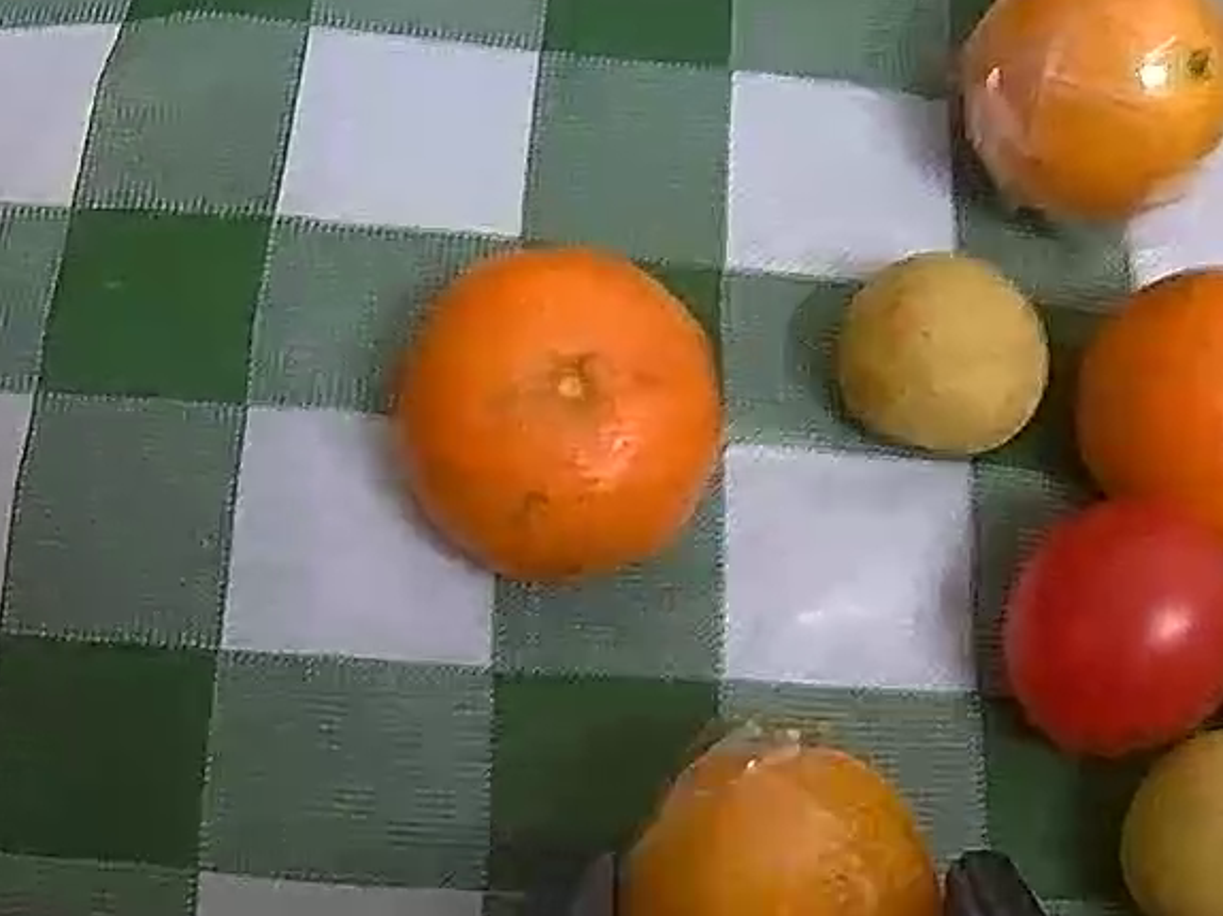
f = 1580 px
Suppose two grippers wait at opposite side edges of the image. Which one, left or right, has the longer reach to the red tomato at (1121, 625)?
Left
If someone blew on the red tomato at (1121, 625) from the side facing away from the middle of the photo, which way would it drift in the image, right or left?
Left
